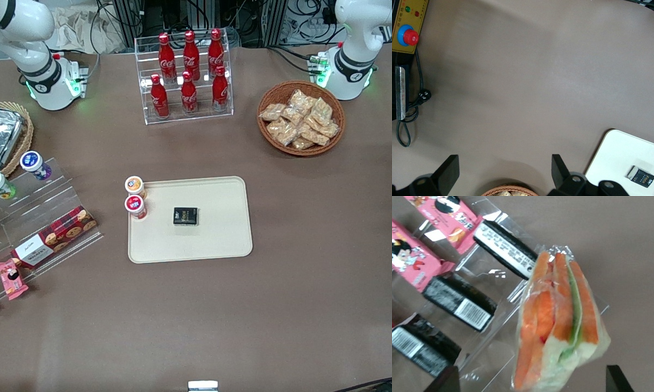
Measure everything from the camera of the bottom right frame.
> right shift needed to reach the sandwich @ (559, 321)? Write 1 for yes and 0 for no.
1
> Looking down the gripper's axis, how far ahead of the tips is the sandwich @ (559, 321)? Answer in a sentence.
The approach depth from the fingertips to the sandwich @ (559, 321) is about 15 millimeters.
